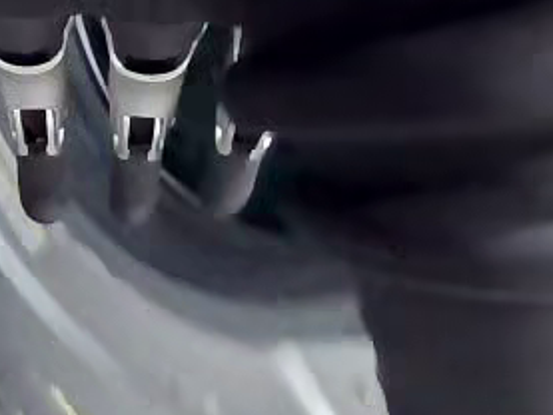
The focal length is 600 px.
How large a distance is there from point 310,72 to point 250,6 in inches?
0.40

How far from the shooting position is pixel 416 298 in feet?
0.25

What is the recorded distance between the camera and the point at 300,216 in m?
0.08

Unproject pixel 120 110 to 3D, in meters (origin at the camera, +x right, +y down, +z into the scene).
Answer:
(-0.038, -0.024, 0.149)

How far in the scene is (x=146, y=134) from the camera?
0.521 ft

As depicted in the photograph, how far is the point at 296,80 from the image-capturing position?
0.224 feet

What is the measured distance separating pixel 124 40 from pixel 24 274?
1.227 feet

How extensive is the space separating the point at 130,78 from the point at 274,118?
0.234 ft

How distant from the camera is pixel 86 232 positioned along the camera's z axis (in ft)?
1.18

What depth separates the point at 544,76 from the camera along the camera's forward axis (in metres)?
0.06

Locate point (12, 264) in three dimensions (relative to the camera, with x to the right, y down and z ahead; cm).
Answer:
(-20.4, 4.3, 44.1)

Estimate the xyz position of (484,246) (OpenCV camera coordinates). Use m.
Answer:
(0.020, 0.004, 0.066)

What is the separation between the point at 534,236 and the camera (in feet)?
0.21

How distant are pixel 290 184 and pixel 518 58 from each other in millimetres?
32

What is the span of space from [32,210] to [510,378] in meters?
0.14

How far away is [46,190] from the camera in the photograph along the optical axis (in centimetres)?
17.1

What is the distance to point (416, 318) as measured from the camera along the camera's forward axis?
0.263 feet
